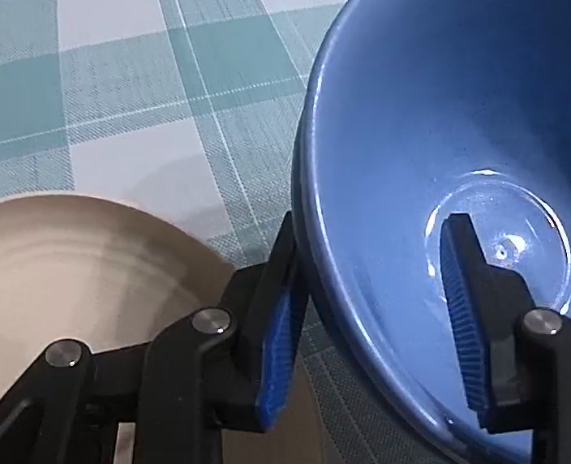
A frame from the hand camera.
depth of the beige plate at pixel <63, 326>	24.5 centimetres
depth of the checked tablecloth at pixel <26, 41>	33.5 centimetres
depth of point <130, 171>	30.5 centimetres
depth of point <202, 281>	25.5 centimetres
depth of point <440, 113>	17.9 centimetres
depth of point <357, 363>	10.1 centimetres
